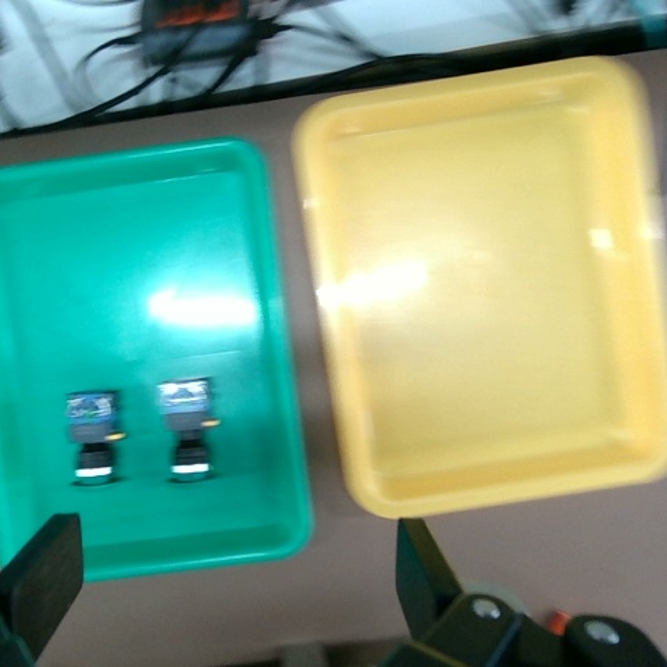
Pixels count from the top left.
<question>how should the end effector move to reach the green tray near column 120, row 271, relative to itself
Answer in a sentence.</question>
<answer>The move that takes the tool tip to the green tray near column 120, row 271, in its own frame, is 0.119 metres left, 0.080 metres up and 0.295 metres forward.</answer>
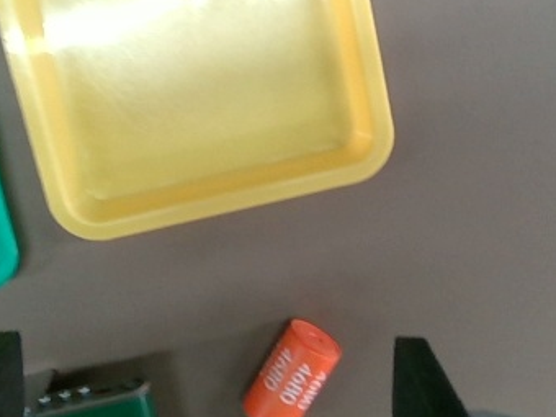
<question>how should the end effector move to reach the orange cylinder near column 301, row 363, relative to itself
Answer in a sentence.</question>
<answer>The move that takes the tool tip to the orange cylinder near column 301, row 363, in its own frame, is 0.049 metres right, 0.166 metres down and 0.310 metres forward.</answer>
